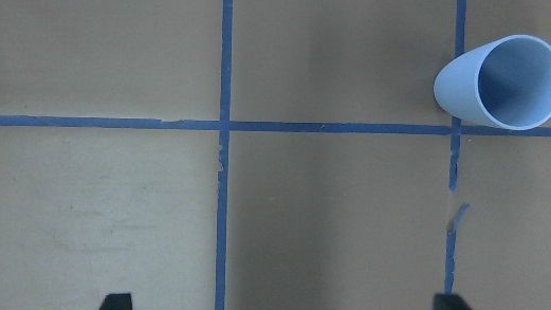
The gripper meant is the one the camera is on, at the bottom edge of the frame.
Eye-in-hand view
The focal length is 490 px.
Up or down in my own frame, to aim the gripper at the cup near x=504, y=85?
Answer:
up
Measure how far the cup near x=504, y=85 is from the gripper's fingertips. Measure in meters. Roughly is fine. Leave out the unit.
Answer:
0.41
